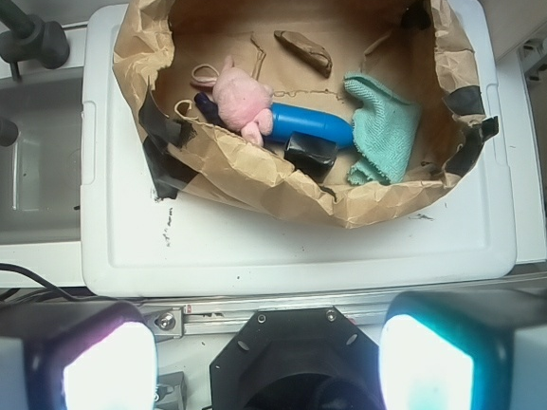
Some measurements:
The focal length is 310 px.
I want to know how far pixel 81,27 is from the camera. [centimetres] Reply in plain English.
30.6 centimetres, roughly.
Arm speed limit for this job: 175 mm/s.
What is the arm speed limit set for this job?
175 mm/s
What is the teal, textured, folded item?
A cloth
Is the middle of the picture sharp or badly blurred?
Fairly sharp
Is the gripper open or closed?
Open
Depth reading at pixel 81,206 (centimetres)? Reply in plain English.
About 28.4 centimetres from the camera.
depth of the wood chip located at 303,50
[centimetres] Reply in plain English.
Around 29.3 centimetres.
